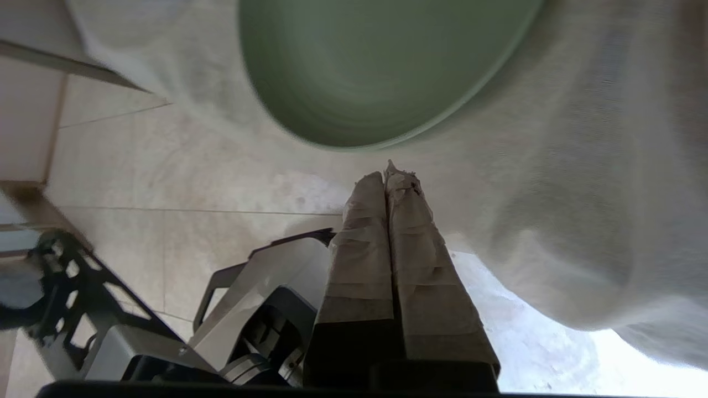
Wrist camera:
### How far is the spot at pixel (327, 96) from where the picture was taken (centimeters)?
Around 21.1 centimeters.

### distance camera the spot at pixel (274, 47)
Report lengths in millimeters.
Maybe 227 millimeters.

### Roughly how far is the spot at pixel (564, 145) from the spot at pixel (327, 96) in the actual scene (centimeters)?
My estimate is 12.7 centimeters.

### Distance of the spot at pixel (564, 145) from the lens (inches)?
Maybe 5.6 inches.

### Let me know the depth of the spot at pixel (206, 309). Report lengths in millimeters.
Depth: 695 millimeters.

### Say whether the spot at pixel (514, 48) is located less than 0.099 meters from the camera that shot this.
no

